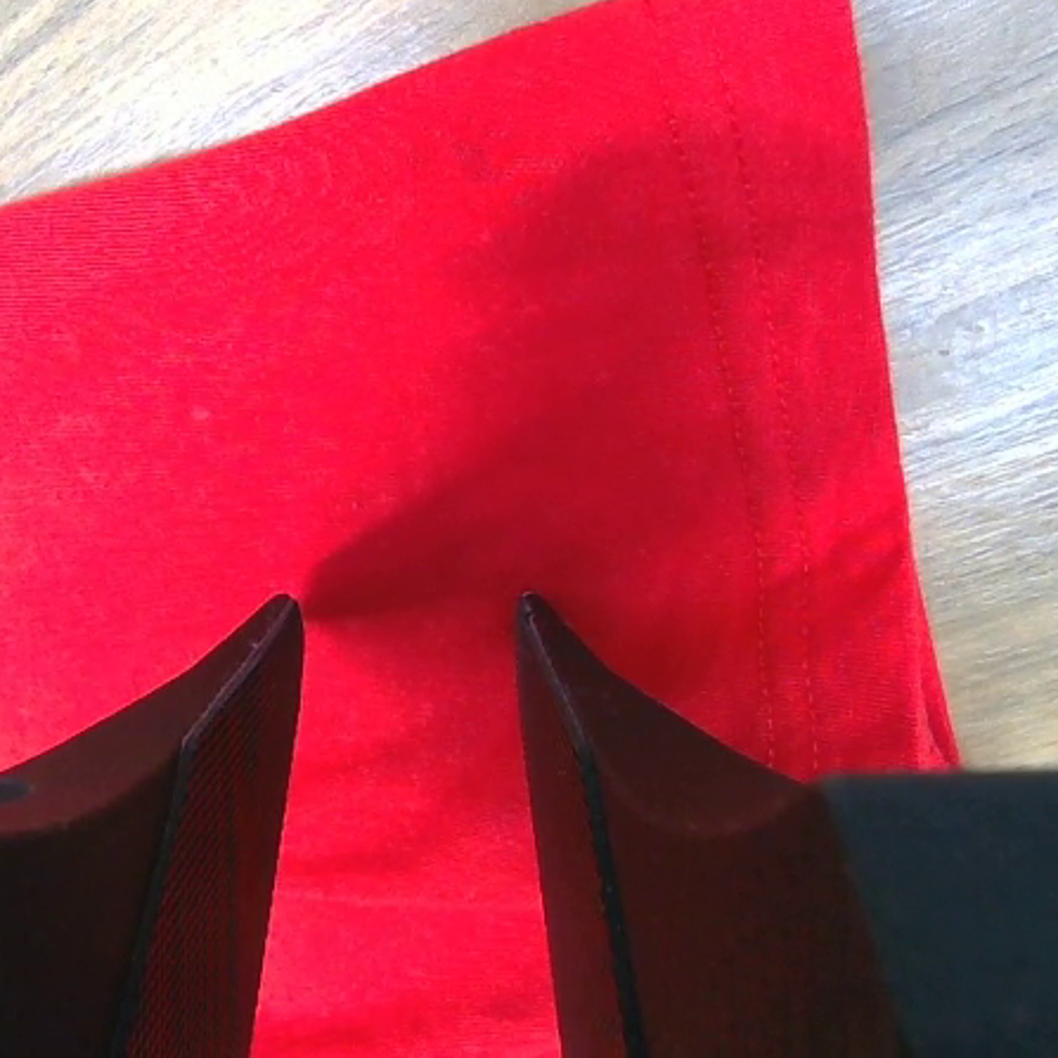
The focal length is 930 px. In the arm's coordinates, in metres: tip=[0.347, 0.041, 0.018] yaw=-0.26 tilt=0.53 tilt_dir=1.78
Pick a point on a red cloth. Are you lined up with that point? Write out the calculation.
Red cloth: at (500, 325)
Where the gripper would land: (411, 604)
Offset right in the image ≈ 0.014 m
Offset up in the image ≈ 0.047 m
Image right, in the arm's axes = (cos(yaw), sin(yaw)) = (cos(-0.26), sin(-0.26)) = (0.966, -0.257)
Image up, in the arm's axes = (-sin(yaw), cos(yaw)) = (0.257, 0.966)
Move = offset right * image right + offset up * image up = 0.014 * (0.966, -0.257) + 0.047 * (0.257, 0.966) = (0.026, 0.042) m
New position = tip + move = (0.347, 0.041) + (0.026, 0.042) = (0.373, 0.083) m
Distance to move = sqrt(0.026^2 + 0.042^2) = 0.049 m
Lined up (within 0.02 m)? 0.049 >= 0.02, so no
